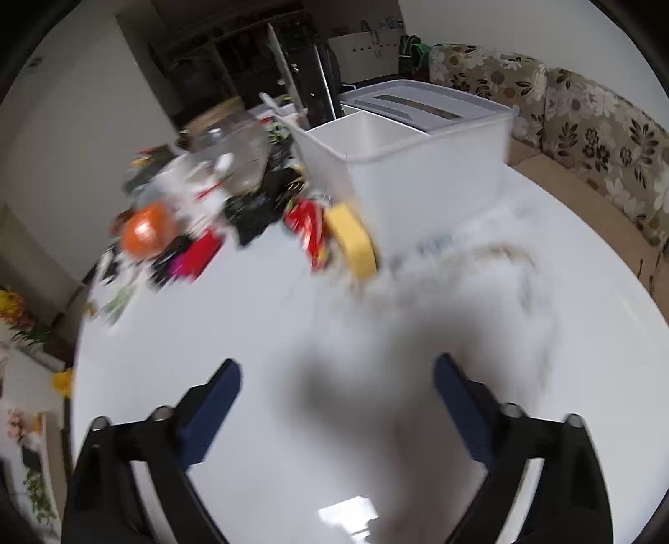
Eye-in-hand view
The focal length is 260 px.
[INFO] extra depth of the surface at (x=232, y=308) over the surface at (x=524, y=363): 9.8 centimetres
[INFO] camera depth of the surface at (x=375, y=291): 20.5 centimetres
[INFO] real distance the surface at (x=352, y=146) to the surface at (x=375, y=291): 12.3 centimetres
